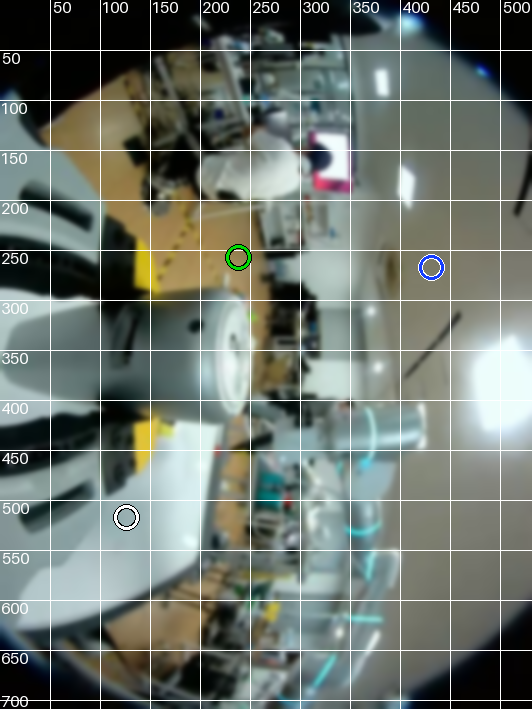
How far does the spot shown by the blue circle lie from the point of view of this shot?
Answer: 2.17 m.
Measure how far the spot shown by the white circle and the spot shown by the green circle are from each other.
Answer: 3.38 m.
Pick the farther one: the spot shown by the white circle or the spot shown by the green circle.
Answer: The spot shown by the green circle.
